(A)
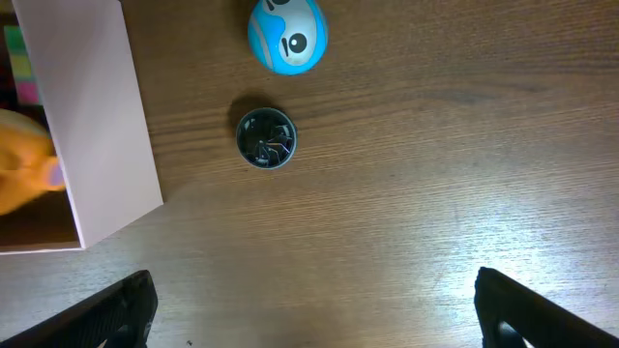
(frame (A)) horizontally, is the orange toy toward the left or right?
left
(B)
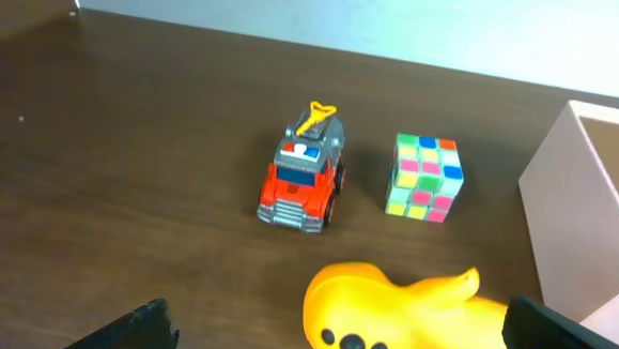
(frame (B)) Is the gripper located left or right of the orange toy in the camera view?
left
